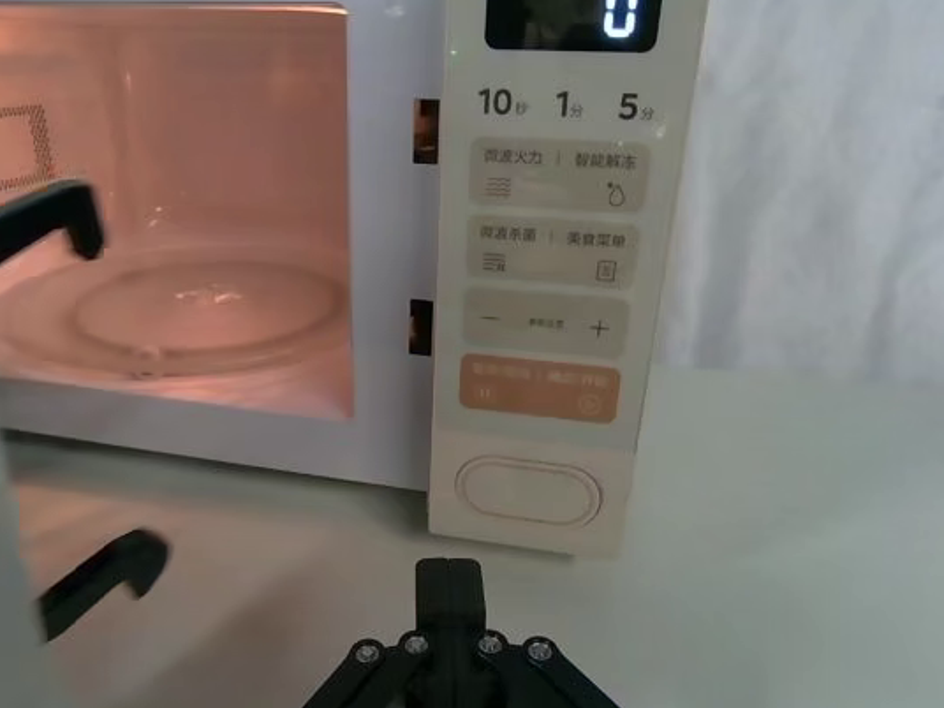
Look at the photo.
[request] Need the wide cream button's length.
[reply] The span of the wide cream button along its longest direction is 5.8 centimetres.
